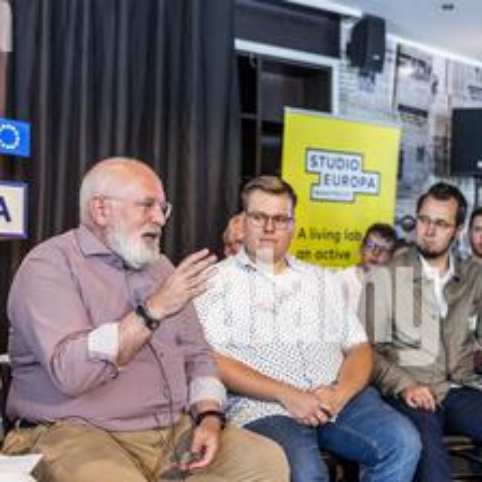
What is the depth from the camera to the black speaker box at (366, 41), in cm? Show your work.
Edge pixels: (369, 14), (363, 75)
True span parallel to the image plane ~ 38.9 cm
Apparent span = sqrt((369 - 363)**2 + (75 - 14)**2) = 61 px
Focal length ~ 830 px
Depth = focal length * true span / apparent span = 830 * 38.9 / 61 = 529.3 cm
